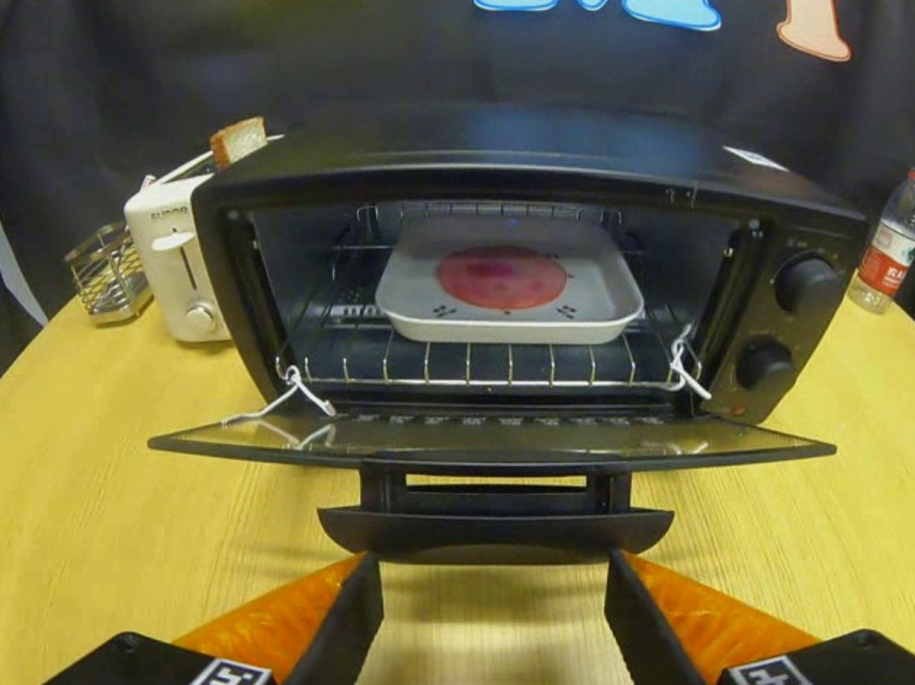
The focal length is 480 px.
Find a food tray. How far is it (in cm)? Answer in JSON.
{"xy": [588, 309], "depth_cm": 25.7}
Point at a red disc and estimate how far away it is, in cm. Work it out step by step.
Pixel: (498, 277)
Opposite edges: (437, 277), (567, 277)
Size in pixels = 567 - 437 = 130 px
True size ≈ 7.8 cm
Distance from the camera = focal length × true size / size in pixels = 480 × 7.8 / 130 = 28.8 cm
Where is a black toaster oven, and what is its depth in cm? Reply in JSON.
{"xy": [440, 379], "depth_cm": 22.9}
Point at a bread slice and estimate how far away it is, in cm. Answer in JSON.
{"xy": [247, 142], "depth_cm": 30.5}
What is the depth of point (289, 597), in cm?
10.8
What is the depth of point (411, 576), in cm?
20.4
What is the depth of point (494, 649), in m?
0.179
